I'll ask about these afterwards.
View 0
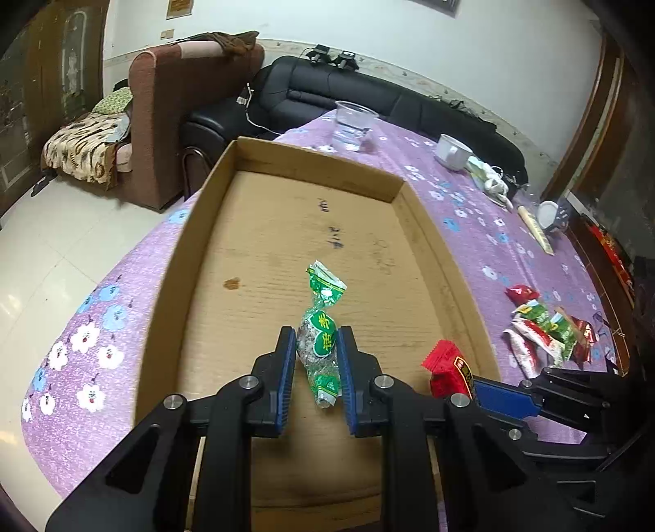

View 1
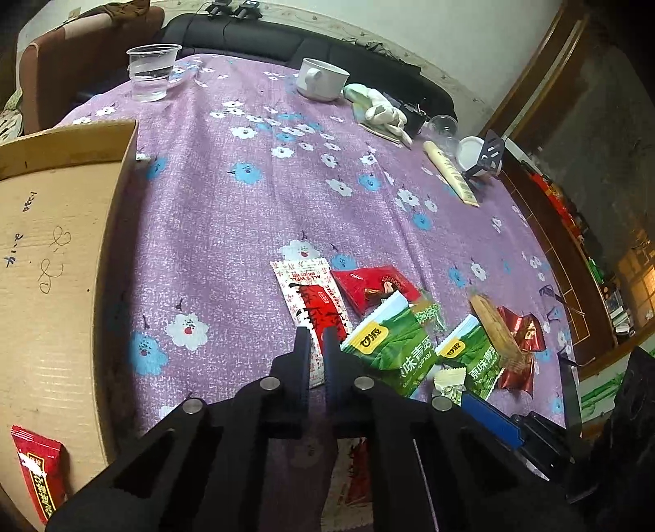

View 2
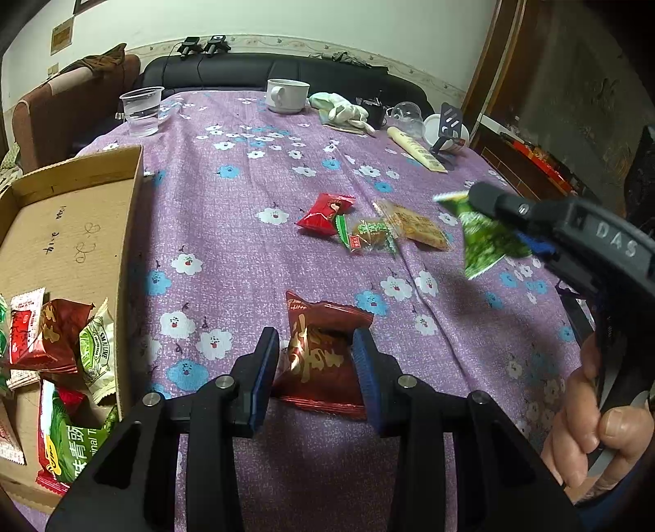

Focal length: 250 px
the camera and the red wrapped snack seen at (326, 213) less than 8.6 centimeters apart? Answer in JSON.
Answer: {"result": false}
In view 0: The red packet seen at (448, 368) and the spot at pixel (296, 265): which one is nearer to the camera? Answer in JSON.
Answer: {"result": "red packet seen at (448, 368)"}
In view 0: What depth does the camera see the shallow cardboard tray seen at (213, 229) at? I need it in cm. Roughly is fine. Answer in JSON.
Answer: {"result_cm": 19}
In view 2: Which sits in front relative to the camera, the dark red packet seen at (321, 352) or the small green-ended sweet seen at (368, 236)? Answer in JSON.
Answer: {"result": "dark red packet"}
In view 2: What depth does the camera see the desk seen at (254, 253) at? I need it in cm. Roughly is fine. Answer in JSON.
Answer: {"result_cm": 18}
